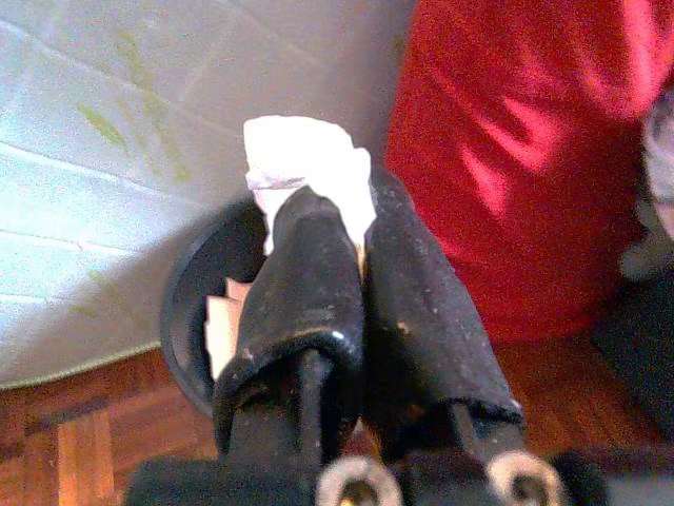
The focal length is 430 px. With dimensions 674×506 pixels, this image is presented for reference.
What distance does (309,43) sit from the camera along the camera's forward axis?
369 mm

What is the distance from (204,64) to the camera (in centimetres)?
35.2

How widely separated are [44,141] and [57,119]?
26mm

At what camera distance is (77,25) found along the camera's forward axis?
0.970ft

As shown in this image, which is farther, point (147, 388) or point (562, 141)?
point (147, 388)

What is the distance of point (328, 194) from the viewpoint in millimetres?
78

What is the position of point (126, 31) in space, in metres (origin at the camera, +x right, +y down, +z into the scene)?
(-0.153, -0.159, 0.309)

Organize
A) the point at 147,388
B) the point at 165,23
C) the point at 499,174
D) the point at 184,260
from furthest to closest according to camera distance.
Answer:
the point at 147,388, the point at 184,260, the point at 499,174, the point at 165,23

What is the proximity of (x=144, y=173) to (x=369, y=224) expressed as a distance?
40.2 centimetres

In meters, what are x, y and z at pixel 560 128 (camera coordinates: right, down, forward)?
(0.175, -0.095, 0.333)

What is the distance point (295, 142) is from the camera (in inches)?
3.32

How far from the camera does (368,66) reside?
1.343ft

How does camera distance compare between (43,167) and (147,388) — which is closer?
(43,167)

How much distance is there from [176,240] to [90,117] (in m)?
0.192

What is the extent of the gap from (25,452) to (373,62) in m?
0.738

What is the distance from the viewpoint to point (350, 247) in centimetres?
6.4

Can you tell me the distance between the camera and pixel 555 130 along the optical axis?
334mm
